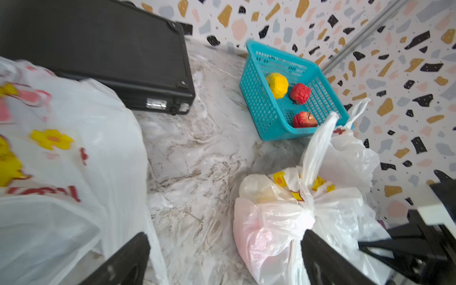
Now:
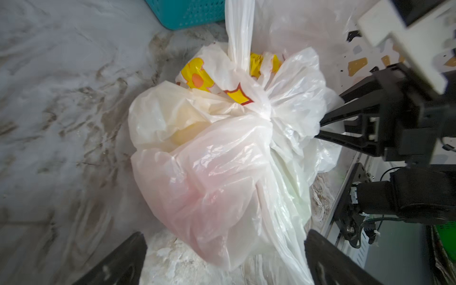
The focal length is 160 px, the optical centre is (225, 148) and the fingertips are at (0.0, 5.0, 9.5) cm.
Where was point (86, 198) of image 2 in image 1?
[215, 216]
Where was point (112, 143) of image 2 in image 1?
[229, 192]
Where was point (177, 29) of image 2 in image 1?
[266, 140]
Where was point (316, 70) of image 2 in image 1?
[352, 201]
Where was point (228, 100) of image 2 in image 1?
[290, 194]
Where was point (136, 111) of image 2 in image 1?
[246, 181]
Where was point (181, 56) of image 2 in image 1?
[265, 155]
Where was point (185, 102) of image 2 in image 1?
[269, 186]
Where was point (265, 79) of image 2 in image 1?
[317, 193]
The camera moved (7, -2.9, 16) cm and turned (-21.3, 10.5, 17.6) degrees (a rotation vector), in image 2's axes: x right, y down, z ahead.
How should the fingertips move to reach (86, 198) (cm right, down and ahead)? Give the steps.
Same point in image 1: (215, 216)
Lens distortion: small
Without the rotation = (215, 216) rotated by (21.3, -10.5, -17.6) degrees = (198, 158)
Parallax in x = 198 - 86 = 112 px
Pixels from centre = 198 - 225 = -27 px
Depth = (focal length × move right - pixels from centre × move ahead) / parallax = (160 × 7 - (-27) × 16) / 112 = (1120 - (-432)) / 112 = 1552 / 112 = 13.9 cm
Right of the camera ≈ -12.1 cm
Down from the camera ≈ 4.0 cm
Offset = (right, down, depth) - fingertips = (-12.1, 4.0, 13.9) - (0.0, 5.0, 9.5) = (-12.1, -1.0, 4.4) cm
Between the fingers? no
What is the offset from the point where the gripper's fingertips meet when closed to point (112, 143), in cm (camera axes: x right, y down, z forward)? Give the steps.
Same point in image 1: (229, 192)
Lens distortion: small
Without the rotation = (229, 192) rotated by (21.3, -10.5, -17.6) degrees = (204, 134)
Parallax in x = 204 - 112 = 92 px
Pixels from centre = 204 - 225 = -21 px
Depth = (focal length × move right - pixels from centre × move ahead) / parallax = (160 × 7 - (-21) × 16) / 92 = (1120 - (-336)) / 92 = 1456 / 92 = 15.8 cm
Right of the camera = (x - centre x) × depth / focal length = (112 - 225) × 15.8 / 160 = -11.2 cm
Down from the camera = (y - centre y) × depth / focal length = (143 - 148) × 15.8 / 160 = -0.5 cm
Offset = (right, down, depth) - fingertips = (-11.2, -0.5, 15.8) - (0.0, 5.0, 9.5) = (-11.2, -5.5, 6.3) cm
Between the fingers? no
